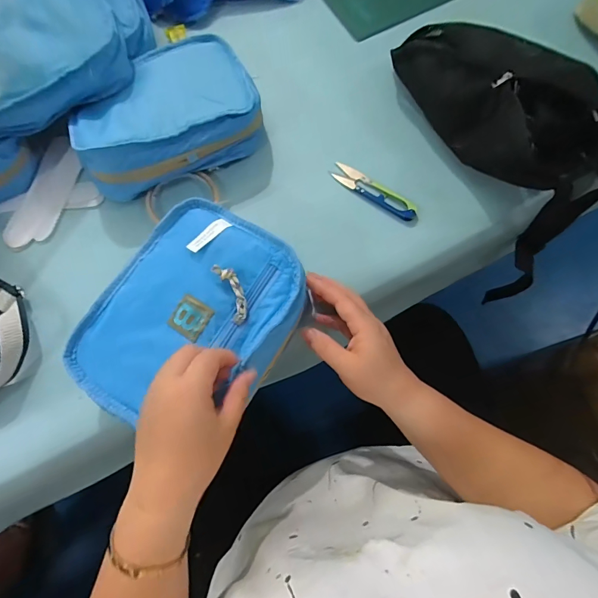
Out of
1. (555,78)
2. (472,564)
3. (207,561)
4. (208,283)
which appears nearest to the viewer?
(472,564)

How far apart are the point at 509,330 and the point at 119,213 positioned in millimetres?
1229

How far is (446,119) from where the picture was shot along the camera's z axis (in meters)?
0.443

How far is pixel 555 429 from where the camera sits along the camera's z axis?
0.648 metres

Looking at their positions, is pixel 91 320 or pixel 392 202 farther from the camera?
pixel 392 202

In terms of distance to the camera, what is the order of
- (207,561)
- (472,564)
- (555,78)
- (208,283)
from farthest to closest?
(207,561)
(555,78)
(208,283)
(472,564)

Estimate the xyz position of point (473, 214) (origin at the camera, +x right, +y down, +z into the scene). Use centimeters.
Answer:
(20.7, -10.0, 44.1)

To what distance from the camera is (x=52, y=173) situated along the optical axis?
478mm

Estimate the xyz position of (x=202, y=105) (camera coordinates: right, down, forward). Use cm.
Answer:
(-11.4, -22.8, 43.7)

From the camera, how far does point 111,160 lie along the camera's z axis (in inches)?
16.40

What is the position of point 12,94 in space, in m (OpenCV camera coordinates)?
(-0.312, -0.223, 0.403)

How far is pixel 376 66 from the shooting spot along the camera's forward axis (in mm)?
517

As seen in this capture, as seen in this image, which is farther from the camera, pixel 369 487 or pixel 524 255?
pixel 524 255

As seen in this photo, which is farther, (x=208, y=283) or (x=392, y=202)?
(x=392, y=202)

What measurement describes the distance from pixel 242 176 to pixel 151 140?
4.42 inches

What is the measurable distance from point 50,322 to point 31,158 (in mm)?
225

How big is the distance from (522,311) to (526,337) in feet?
0.301

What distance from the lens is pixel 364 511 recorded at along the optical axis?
0.333 m

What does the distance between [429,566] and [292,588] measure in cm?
8.5

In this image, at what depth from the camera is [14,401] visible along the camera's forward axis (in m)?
0.406

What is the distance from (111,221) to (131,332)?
0.179 m

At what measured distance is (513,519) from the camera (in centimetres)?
24.7

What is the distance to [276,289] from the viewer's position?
1.175 feet
